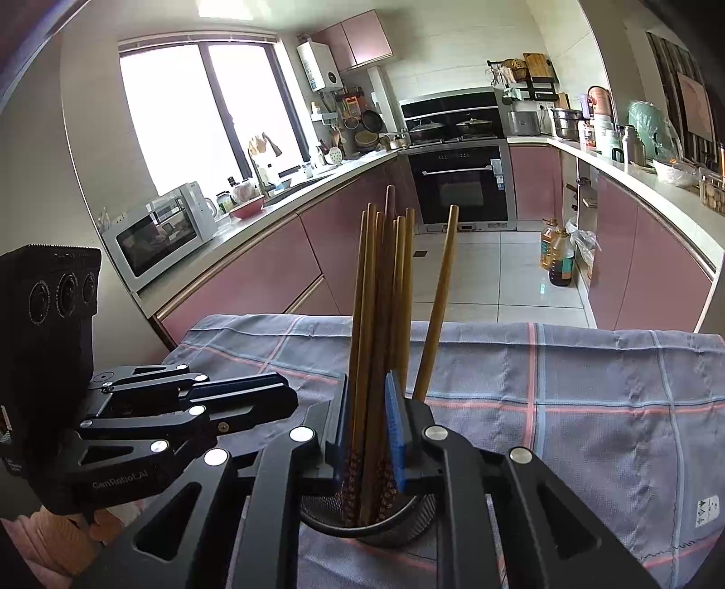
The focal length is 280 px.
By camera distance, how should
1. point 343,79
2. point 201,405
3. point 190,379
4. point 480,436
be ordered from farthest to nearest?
point 343,79 > point 480,436 > point 190,379 > point 201,405

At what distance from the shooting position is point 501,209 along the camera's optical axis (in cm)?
195.5

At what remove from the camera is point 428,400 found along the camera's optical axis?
0.26 metres

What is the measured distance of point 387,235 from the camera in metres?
0.15

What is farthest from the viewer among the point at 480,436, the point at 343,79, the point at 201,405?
the point at 343,79

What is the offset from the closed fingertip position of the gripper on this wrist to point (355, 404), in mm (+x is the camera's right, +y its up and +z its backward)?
(-6, -15, -24)

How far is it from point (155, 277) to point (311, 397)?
0.83 meters

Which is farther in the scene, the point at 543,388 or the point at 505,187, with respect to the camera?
the point at 505,187

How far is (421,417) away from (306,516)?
0.281 ft

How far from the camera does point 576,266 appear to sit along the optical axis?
1.26 metres

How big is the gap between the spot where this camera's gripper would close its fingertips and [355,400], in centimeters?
2.8

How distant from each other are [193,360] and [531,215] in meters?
2.35

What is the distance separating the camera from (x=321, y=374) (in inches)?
12.83

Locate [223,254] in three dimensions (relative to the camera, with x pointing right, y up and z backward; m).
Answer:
(-0.456, 0.193, -0.806)

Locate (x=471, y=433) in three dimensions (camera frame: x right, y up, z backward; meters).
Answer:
(0.092, -0.103, -0.212)

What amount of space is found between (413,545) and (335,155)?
8.007 ft

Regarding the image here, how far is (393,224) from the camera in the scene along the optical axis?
0.481 feet

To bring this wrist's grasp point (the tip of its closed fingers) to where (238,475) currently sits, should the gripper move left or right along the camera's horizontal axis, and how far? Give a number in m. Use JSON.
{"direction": "left", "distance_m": 0.037}

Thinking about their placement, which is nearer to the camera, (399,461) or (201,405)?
(399,461)

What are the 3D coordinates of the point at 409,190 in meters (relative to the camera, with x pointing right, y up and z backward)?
(0.383, 1.051, -2.180)

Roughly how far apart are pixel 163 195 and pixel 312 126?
5.549 feet

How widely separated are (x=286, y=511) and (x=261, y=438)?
260 millimetres

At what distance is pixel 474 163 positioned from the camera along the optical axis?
1.81 meters

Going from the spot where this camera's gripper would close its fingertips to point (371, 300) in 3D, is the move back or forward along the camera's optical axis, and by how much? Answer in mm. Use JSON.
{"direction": "forward", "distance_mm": 20}

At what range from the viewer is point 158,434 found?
0.08 metres

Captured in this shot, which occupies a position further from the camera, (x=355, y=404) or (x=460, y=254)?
(x=460, y=254)

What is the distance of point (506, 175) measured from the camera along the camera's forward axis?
68.73 inches
